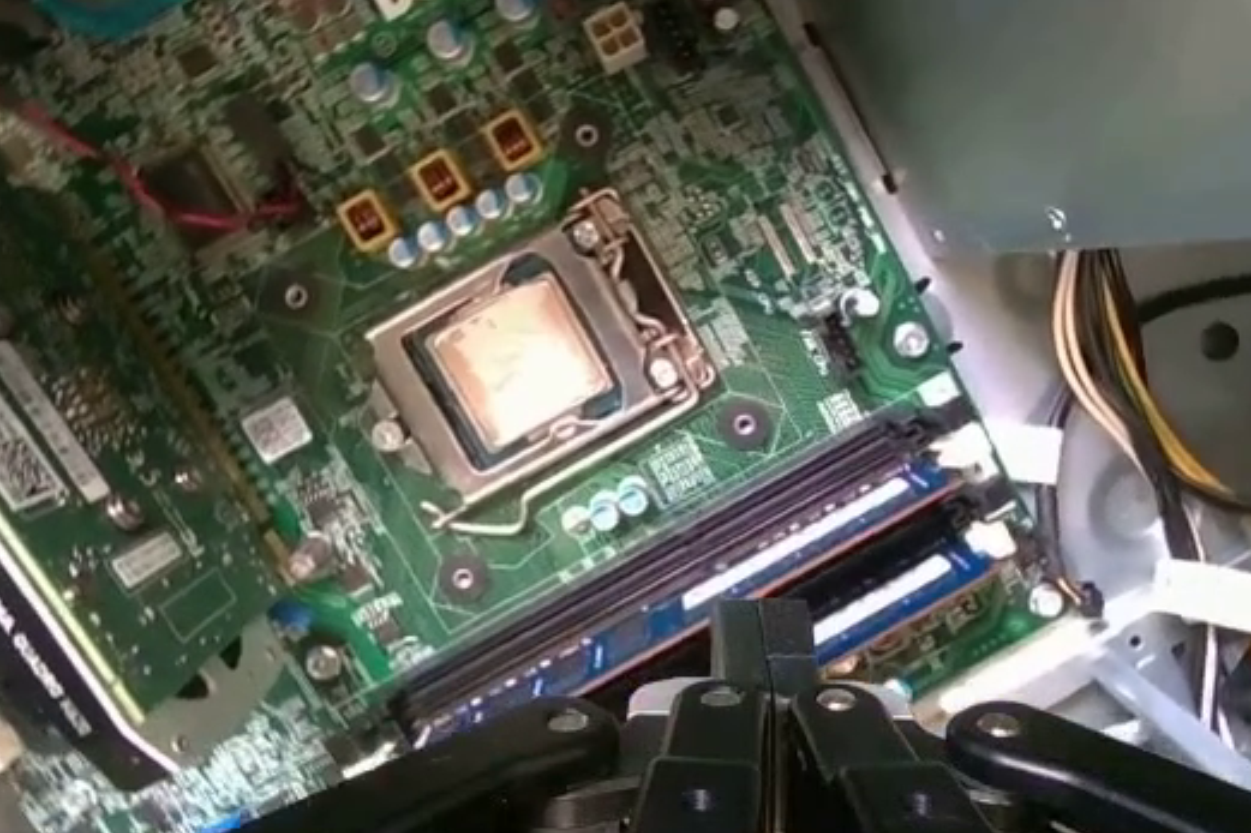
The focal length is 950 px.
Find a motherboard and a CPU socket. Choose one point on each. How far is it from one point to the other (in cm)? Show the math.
Motherboard: pixel (419, 306), depth ≈ 21.2 cm
CPU socket: pixel (524, 373), depth ≈ 21.4 cm
Offset across the image ≈ 2.8 cm
Depth offset = 21.4 - 21.2 = 0.2 cm
Straight-line distance = √(offset across the image² + depth offset²) = √(2.8² + 0.2²) = 2.8 cm
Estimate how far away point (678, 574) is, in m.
0.219
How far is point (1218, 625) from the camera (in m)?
0.231
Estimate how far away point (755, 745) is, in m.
0.107
